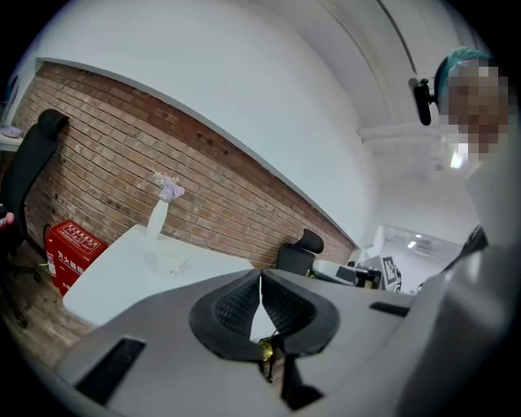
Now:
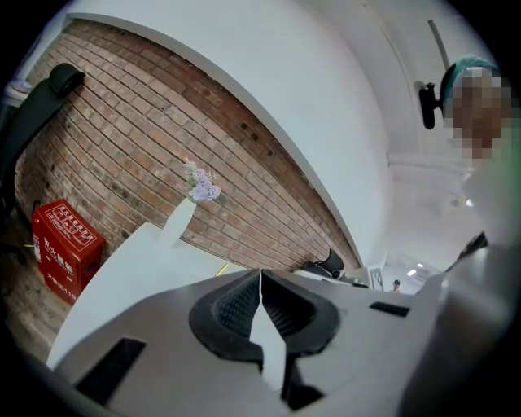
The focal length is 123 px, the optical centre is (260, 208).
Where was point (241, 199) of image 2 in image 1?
[207, 194]
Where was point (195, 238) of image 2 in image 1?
[176, 232]
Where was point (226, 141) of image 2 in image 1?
[186, 150]
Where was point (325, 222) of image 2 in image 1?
[296, 205]
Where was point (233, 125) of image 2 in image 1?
[190, 136]
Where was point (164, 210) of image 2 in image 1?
[147, 213]
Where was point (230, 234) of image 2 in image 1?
[204, 226]
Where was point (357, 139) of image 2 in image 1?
[314, 122]
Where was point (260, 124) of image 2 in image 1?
[212, 131]
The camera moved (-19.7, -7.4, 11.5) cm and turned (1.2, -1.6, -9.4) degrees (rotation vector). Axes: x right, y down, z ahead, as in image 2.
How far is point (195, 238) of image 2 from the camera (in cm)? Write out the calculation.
Same point in image 1: (176, 232)
Lens distortion: too large to triangulate
Depth ≈ 57.3 cm
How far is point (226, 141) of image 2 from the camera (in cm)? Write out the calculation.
Same point in image 1: (186, 150)
Lens distortion: too large to triangulate
Depth ≈ 53.6 cm
